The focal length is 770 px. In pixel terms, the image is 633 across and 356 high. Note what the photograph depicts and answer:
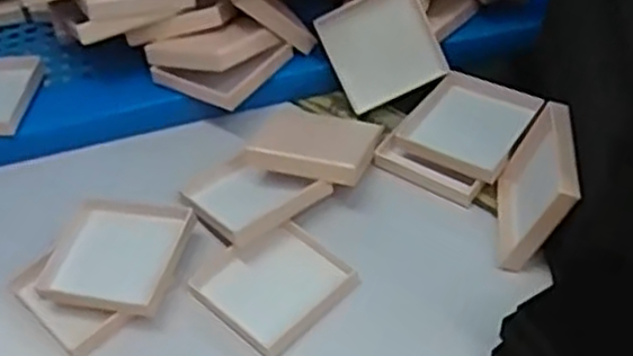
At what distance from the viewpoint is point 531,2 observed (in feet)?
1.99

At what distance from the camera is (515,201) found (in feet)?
1.63

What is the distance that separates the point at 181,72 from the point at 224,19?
0.164ft

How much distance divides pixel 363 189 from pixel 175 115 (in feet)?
0.56

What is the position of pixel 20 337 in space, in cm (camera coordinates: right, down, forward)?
(-18.3, 9.9, 48.8)

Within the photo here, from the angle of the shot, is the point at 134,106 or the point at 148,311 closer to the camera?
the point at 148,311

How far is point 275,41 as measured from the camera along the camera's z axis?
1.894 feet

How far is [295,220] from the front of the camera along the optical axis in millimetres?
506

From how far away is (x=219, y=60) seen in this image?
54.0 cm

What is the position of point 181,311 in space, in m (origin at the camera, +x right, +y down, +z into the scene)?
(-0.082, 0.082, 0.476)

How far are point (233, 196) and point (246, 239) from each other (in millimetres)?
54

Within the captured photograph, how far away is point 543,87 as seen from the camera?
20.61 inches

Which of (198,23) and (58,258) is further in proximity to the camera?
(198,23)

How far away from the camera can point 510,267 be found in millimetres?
462

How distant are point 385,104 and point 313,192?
10.8 centimetres

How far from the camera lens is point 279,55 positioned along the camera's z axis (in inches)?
22.91

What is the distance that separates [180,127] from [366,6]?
0.553 ft

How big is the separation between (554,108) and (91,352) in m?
0.31

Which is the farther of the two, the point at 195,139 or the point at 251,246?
the point at 195,139

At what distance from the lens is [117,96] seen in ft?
1.97

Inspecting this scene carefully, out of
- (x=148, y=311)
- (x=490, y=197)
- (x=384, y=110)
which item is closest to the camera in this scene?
(x=148, y=311)

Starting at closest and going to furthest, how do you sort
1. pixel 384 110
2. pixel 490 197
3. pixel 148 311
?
pixel 148 311 < pixel 490 197 < pixel 384 110

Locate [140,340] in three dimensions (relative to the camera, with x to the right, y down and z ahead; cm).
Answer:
(-10.7, 9.9, 47.1)
